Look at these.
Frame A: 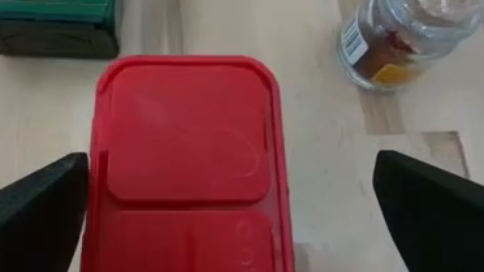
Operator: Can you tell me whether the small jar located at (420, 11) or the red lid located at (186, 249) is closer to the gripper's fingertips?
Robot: red lid
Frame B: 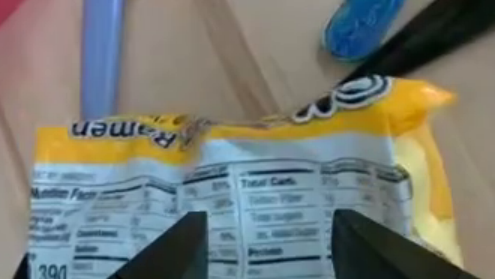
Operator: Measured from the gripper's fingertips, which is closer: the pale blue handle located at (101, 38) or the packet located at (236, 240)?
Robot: packet
